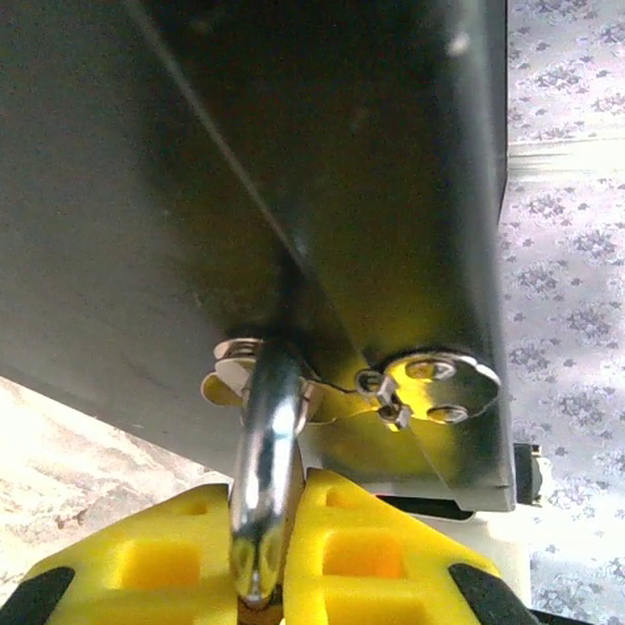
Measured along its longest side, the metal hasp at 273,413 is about 0.031 metres.
